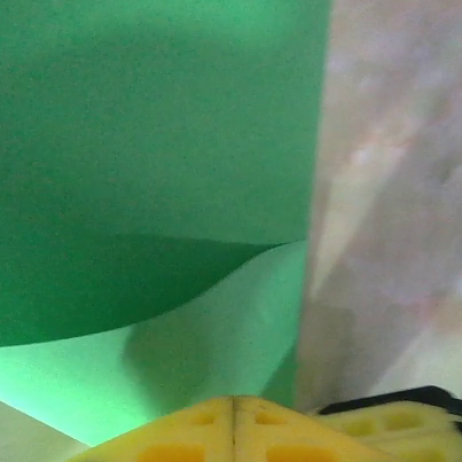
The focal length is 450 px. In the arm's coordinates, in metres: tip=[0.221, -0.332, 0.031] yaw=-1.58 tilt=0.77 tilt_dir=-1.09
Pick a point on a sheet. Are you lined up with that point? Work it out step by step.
Sheet: pixel (92, 125)
Spot straight below the gripper: (188, 364)
Error right in the picture ~ -0.021 m
Error up in the picture ~ 0.054 m
Picture right, in the arm's axes = (cos(yaw), sin(yaw)) = (cos(-1.58), sin(-1.58)) = (-0.009, -1.000)
Picture up, in the arm's axes = (-sin(yaw), cos(yaw)) = (1.000, -0.009)
Move = error right * picture right + error up * picture up = -0.021 * (-0.009, -1.000) + 0.054 * (1.000, -0.009) = (0.054, 0.021) m
Target = tip + move = (0.221, -0.332) + (0.054, 0.021) = (0.275, -0.311) m
Length of the move = sqrt(0.054**2 + 0.021**2) = 0.058 m
Lined up (within 0.02 m)? 0.058 >= 0.02, so no
